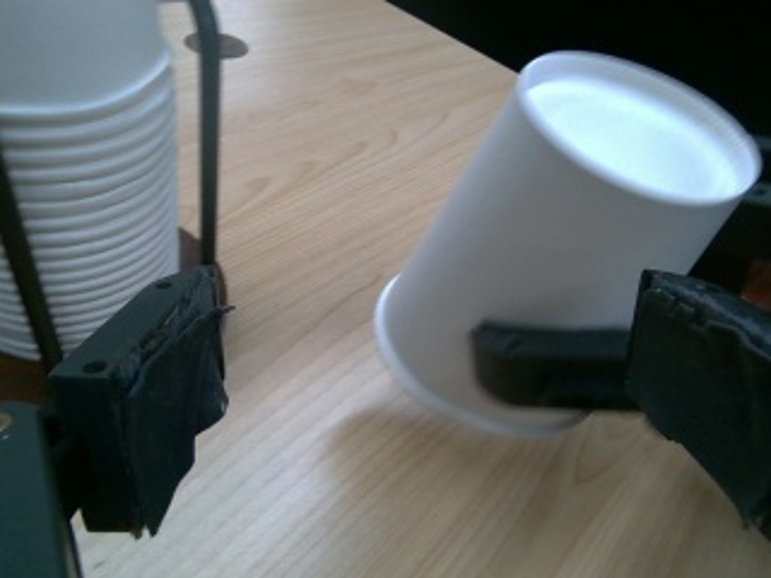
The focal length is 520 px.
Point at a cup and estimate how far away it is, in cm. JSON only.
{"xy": [613, 169], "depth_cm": 11.2}
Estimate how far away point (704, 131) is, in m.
0.133
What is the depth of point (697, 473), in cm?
22.5
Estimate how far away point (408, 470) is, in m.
0.197
